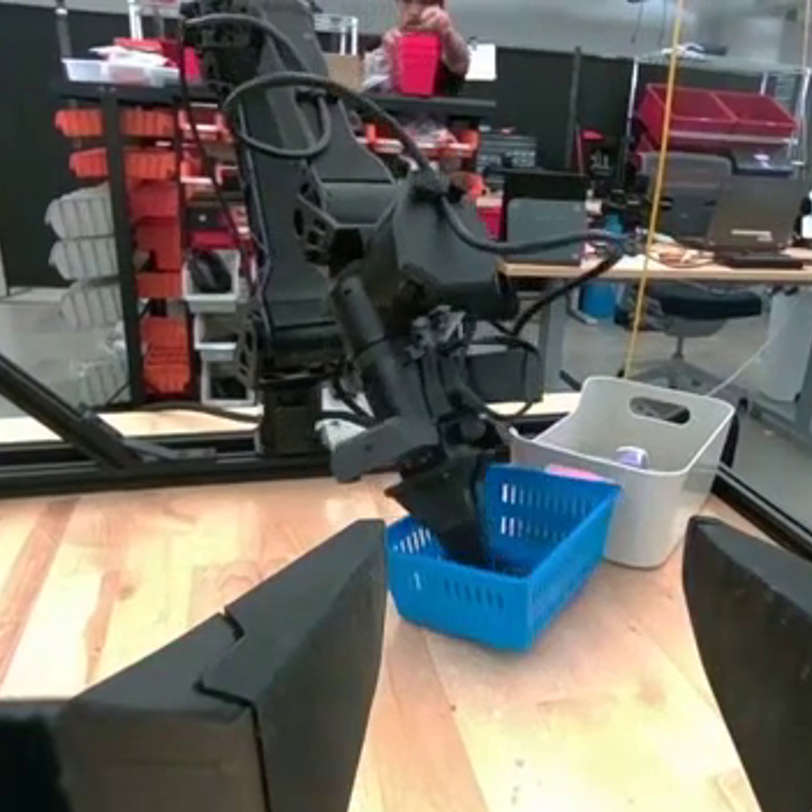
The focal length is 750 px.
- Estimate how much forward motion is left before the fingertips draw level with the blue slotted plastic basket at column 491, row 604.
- About 0.263 m
